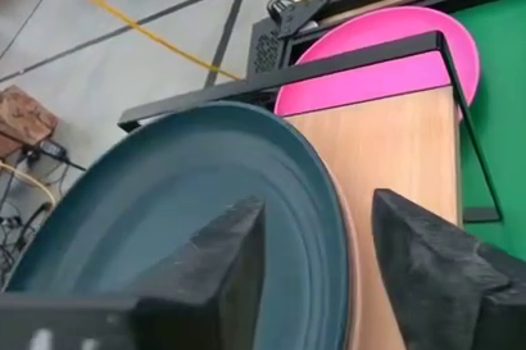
Q1. Give the two-axis move, ignoring depth, that centers the gripper on the pink plate seen at x=379, y=23.
A. left 8 centimeters, down 3 centimeters B. right 8 centimeters, up 3 centimeters C. right 8 centimeters, down 3 centimeters D. left 8 centimeters, up 3 centimeters
A1. B. right 8 centimeters, up 3 centimeters

Q2. how far forward must the claw go to be level with the pink plate seen at x=379, y=23
A. 31 centimeters B. 66 centimeters
A2. A. 31 centimeters

Q3. can u tell if the dark teal-grey plate seen at x=134, y=213 is left or right of gripper
A. right B. left
A3. B. left

